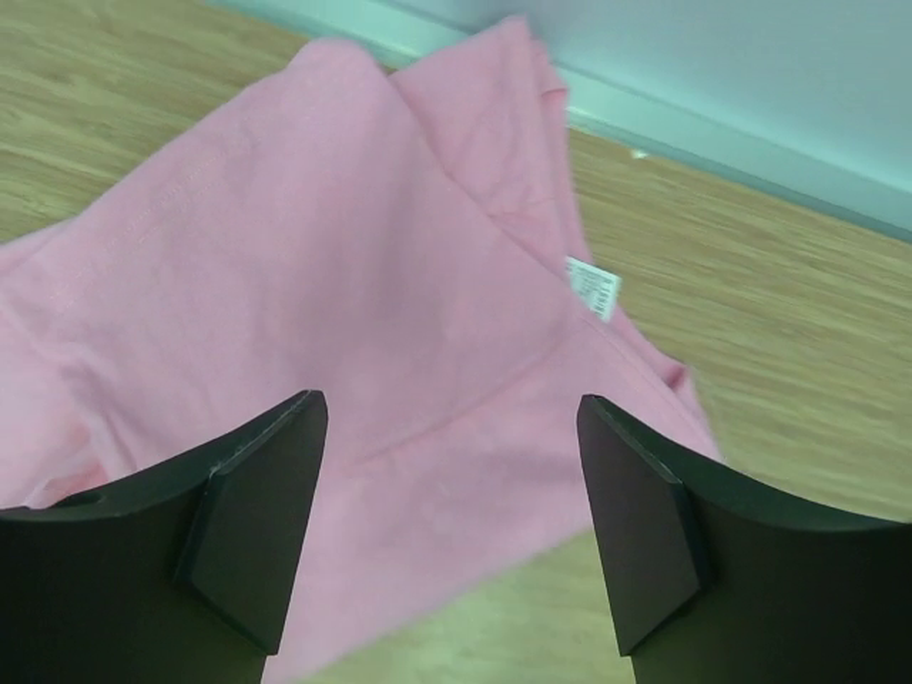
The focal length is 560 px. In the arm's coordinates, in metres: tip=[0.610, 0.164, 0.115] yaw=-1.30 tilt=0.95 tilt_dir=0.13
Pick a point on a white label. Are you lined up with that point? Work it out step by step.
White label: at (596, 285)
Going straight down, the gripper lands at: (407, 394)
Error right in the image ≈ 0.091 m
Error up in the image ≈ 0.054 m
Image right, in the arm's axes = (cos(yaw), sin(yaw)) = (cos(-1.30), sin(-1.30)) = (0.267, -0.964)
Image up, in the arm's axes = (-sin(yaw), cos(yaw)) = (0.964, 0.267)
Move = error right * image right + error up * image up = 0.091 * (0.267, -0.964) + 0.054 * (0.964, 0.267) = (0.076, -0.073) m
New position = tip + move = (0.610, 0.164) + (0.076, -0.073) = (0.686, 0.091) m
Length of the move = sqrt(0.076^2 + (-0.073)^2) = 0.105 m
Lined up (within 0.02 m)? 0.105 >= 0.02, so no
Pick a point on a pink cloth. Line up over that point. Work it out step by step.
Pink cloth: at (356, 234)
Going straight down, the gripper lands at: (407, 394)
Error right in the image ≈ -0.025 m
Error up in the image ≈ 0.072 m
Image right, in the arm's axes = (cos(yaw), sin(yaw)) = (cos(-1.30), sin(-1.30)) = (0.267, -0.964)
Image up, in the arm's axes = (-sin(yaw), cos(yaw)) = (0.964, 0.267)
Move = error right * image right + error up * image up = -0.025 * (0.267, -0.964) + 0.072 * (0.964, 0.267) = (0.063, 0.043) m
New position = tip + move = (0.610, 0.164) + (0.063, 0.043) = (0.673, 0.207) m
Length of the move = sqrt(0.063^2 + 0.043^2) = 0.076 m
Lined up before the move (within 0.02 m)? 0.076 >= 0.02, so no
